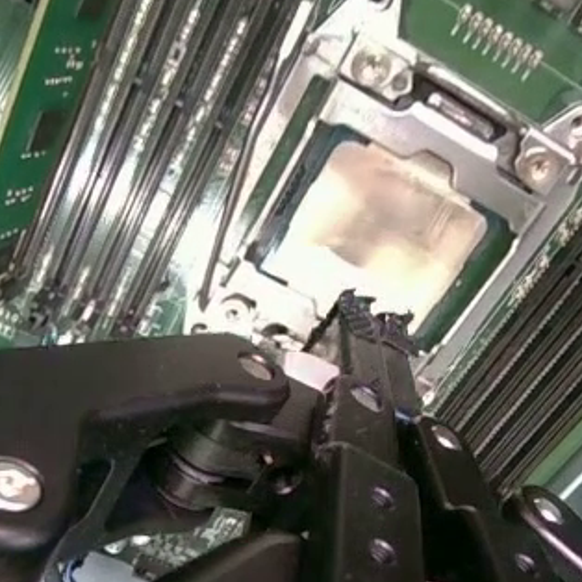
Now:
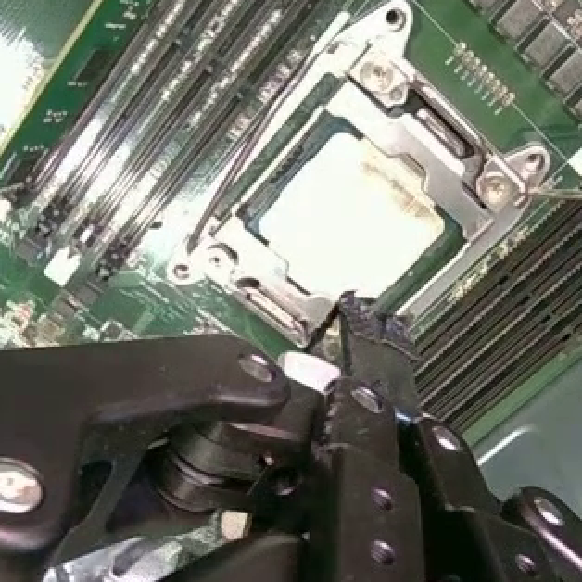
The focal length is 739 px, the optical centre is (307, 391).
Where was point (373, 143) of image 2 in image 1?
[383, 146]
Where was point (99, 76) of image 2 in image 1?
[58, 141]
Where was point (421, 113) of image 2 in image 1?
[433, 99]
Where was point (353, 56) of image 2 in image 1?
[339, 51]
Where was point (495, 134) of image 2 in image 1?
[527, 103]
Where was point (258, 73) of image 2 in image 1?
[235, 95]
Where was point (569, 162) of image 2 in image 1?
out of view
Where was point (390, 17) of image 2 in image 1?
out of view
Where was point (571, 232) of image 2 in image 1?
out of view
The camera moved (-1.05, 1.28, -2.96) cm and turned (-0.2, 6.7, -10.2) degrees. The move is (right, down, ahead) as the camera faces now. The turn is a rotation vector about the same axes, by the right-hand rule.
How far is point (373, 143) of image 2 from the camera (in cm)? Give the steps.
Same point in image 1: (383, 146)
Lens distortion: small
With the camera's turn undone = (383, 146) rotated by (0.2, -6.7, 10.2) degrees = (339, 155)
Parallax in x = 339 - 373 = -34 px
Pixels from centre = 339 - 307 = 32 px
Depth = (focal length * move right - pixels from centre * move ahead) / parallax = (739 * (-1.05) - 32 * (-2.96)) / (-34) = (-775.95 - (-94.72)) / (-34) = -681.23 / (-34) = 20.0 cm
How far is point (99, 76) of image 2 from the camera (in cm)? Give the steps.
Same point in image 1: (58, 141)
Lens distortion: small
With the camera's turn undone = (58, 141) rotated by (0.2, -6.7, 10.2) degrees = (9, 77)
Parallax in x = 9 - 99 = -90 px
Pixels from centre = 9 - 307 = -298 px
Depth = (focal length * move right - pixels from centre * move ahead) / parallax = (739 * (-1.05) - (-298) * (-2.96)) / (-90) = (-775.95 - 882.08) / (-90) = -1658.03 / (-90) = 18.4 cm
